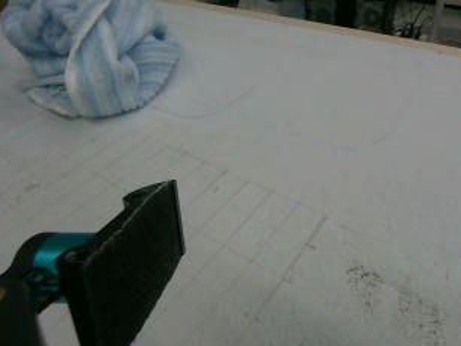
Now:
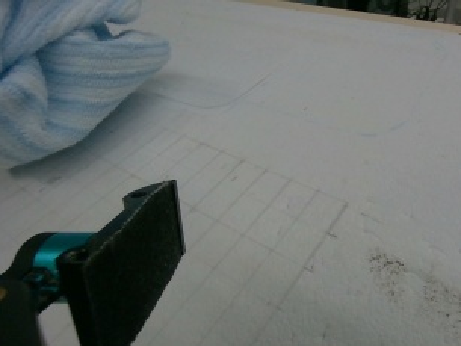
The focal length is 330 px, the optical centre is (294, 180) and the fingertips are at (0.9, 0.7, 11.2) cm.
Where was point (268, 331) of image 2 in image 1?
[245, 342]
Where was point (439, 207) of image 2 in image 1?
[415, 220]
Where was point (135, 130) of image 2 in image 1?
[117, 138]
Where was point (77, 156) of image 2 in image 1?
[57, 163]
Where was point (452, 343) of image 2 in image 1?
out of view
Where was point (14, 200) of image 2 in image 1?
out of view
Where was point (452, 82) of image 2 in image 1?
[431, 99]
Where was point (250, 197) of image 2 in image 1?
[231, 207]
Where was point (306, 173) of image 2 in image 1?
[287, 184]
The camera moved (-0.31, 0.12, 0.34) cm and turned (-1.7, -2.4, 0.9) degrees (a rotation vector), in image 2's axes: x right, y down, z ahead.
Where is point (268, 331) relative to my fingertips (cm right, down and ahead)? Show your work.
Match in image 1: (245, 342)
Lens distortion: small
Without the rotation = (245, 342) rotated by (1.7, 2.4, -0.9) degrees = (262, 330)
Parallax in x = 262 - 268 = -6 px, too small to triangulate
Estimated depth ~ 14.2 cm
Right of the camera = (x - centre x) * depth / focal length = (268 - 294) * 14.2 / 330 = -1.1 cm
Down from the camera = (y - centre y) * depth / focal length = (331 - 180) * 14.2 / 330 = 6.5 cm
From the fingertips = (right, down, depth) - fingertips = (-1.1, 6.5, 14.2) - (0.9, 0.7, 11.2) = (-2.0, 5.8, 3.0) cm
Between the fingers? no
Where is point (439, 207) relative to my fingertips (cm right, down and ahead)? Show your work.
Match in image 1: (415, 220)
Lens distortion: small
Without the rotation = (415, 220) rotated by (1.7, 2.4, -0.9) degrees = (431, 209)
Parallax in x = 431 - 439 = -8 px, too small to triangulate
Estimated depth ~ 18.2 cm
Right of the camera = (x - centre x) * depth / focal length = (439 - 294) * 18.2 / 330 = 8.0 cm
Down from the camera = (y - centre y) * depth / focal length = (207 - 180) * 18.2 / 330 = 1.5 cm
From the fingertips = (right, down, depth) - fingertips = (8.0, 1.5, 18.2) - (0.9, 0.7, 11.2) = (7.1, 0.8, 7.0) cm
Between the fingers? no
